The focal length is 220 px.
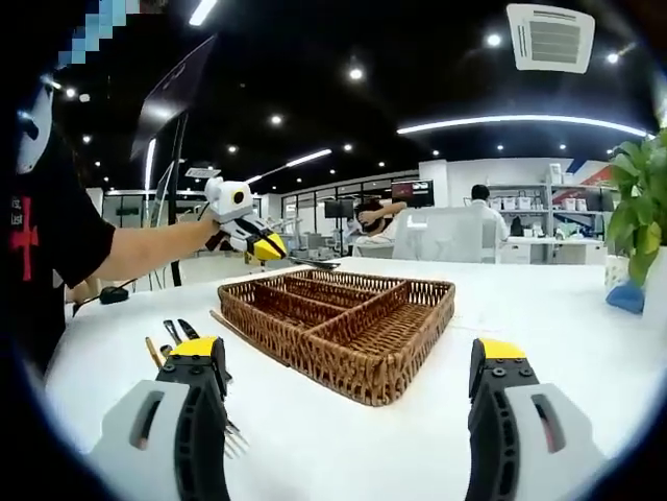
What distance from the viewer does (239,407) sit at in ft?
0.473

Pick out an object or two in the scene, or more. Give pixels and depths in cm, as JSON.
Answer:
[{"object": "tray", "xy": [354, 326], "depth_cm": 27.1}, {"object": "loose cutlery", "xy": [172, 332], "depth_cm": 25.3}]

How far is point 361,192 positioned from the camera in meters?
4.919

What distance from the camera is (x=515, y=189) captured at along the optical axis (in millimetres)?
3107

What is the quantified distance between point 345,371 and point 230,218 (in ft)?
1.098

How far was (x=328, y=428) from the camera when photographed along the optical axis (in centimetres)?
13.2

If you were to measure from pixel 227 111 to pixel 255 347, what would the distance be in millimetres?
3326

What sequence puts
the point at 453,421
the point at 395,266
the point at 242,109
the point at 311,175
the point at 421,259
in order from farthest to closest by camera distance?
the point at 311,175
the point at 242,109
the point at 421,259
the point at 395,266
the point at 453,421

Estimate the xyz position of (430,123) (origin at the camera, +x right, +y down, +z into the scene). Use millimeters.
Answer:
(1347, -1958, 2836)

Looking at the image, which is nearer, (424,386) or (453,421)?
(453,421)

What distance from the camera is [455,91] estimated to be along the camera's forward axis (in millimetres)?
1981

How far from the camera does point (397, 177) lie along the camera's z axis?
4691 millimetres

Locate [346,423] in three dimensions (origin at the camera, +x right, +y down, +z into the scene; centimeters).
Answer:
(0.2, 14.0, 13.8)

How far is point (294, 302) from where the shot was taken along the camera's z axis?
0.337 meters

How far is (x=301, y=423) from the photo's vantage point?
136 mm

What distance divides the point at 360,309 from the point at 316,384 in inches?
4.55

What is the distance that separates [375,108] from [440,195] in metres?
2.225

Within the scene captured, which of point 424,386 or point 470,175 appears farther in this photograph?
point 470,175
